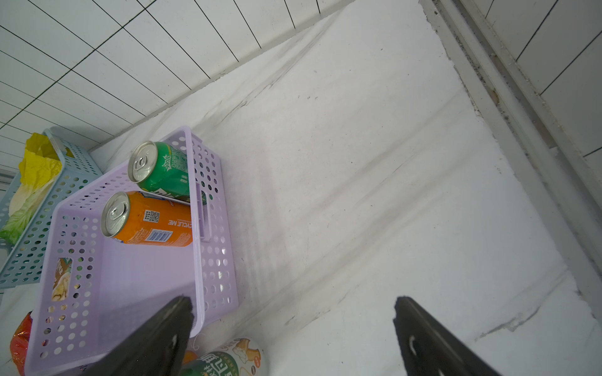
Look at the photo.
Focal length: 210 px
Please estimate the fingertips' distance from the lilac basket seen at x=126, y=278. [cm] A rough figure will do. Write numbers in words.
=> forty-four centimetres
how far sideways is the orange can seen at x=143, y=218 from the tool tip
[cm] A rough figure will do. Write numbers in words.
=> left nineteen centimetres
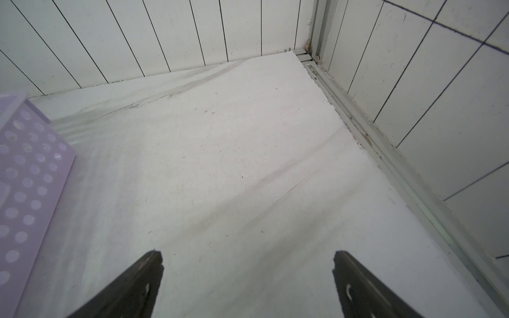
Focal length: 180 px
Please estimate the fingertips' distance from the lilac basket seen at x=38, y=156. [cm] A rough figure will do. Write numbers in words.
=> twenty-four centimetres
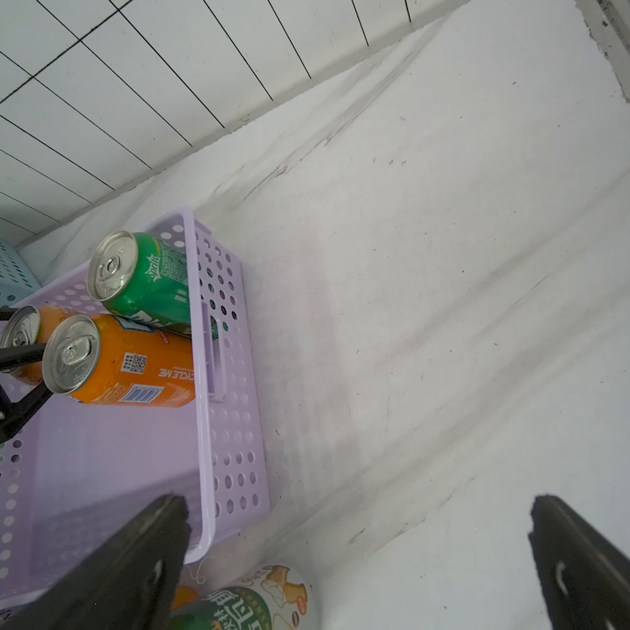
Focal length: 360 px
Please estimate the fingertips' distance from the orange can seen at x=112, y=360. [cm] A rough figure will do. Write numbers in words.
=> twenty-six centimetres
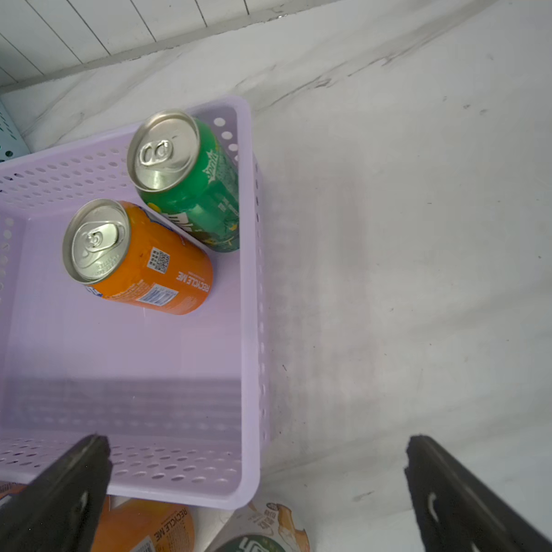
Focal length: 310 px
Please estimate the fingertips' distance from the green can seen at x=182, y=171. [cm] A rough figure will do. Write numbers in words.
=> sixteen centimetres
